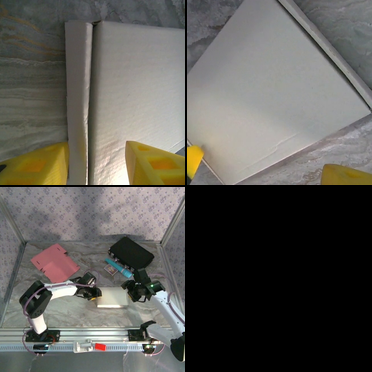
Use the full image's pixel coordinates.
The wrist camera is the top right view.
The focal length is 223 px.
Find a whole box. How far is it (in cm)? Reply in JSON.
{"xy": [269, 81], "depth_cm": 19.2}
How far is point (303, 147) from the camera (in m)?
0.201
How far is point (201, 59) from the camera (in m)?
0.218
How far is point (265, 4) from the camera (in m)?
0.170
